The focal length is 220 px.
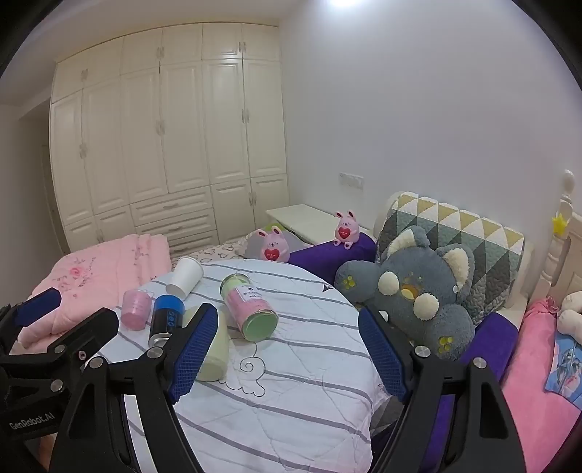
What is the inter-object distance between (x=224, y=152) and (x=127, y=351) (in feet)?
6.187

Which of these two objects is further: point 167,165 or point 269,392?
point 167,165

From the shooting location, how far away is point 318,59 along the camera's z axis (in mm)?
1249

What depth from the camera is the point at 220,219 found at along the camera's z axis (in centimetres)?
206.5

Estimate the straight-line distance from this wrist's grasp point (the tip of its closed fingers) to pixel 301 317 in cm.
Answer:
28.7

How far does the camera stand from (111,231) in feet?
5.187

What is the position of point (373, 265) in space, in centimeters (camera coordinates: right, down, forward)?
(34.9, 6.6, 86.6)

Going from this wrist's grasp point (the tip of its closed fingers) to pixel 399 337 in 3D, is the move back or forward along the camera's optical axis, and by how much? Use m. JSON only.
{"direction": "back", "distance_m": 0.047}

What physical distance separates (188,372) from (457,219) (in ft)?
3.169

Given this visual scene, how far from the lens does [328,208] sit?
172.9 cm

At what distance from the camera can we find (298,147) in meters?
1.871

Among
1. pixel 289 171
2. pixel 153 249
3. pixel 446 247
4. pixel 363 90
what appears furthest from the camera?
pixel 289 171

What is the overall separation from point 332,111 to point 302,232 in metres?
0.896

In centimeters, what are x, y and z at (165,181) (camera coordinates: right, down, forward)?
(-105.9, -59.4, 169.4)

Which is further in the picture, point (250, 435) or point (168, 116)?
point (168, 116)

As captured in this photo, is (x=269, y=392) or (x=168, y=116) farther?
(x=168, y=116)

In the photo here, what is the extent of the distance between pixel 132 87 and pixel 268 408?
7.473 feet

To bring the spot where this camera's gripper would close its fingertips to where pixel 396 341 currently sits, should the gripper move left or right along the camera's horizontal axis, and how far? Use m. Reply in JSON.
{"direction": "right", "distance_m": 0.044}

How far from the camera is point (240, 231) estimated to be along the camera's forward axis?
2195 millimetres

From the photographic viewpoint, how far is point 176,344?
78mm

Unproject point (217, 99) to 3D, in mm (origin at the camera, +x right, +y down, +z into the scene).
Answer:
(-617, -1333, 1605)

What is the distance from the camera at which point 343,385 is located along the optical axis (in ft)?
0.862

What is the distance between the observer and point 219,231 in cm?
209.7

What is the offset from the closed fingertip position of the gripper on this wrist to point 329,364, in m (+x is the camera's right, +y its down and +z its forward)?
(0.061, 0.134, 0.169)

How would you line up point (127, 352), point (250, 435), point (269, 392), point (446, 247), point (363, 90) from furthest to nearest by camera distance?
point (363, 90) → point (446, 247) → point (127, 352) → point (269, 392) → point (250, 435)

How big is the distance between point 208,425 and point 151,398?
0.246 m

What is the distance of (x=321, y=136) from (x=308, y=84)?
502 millimetres
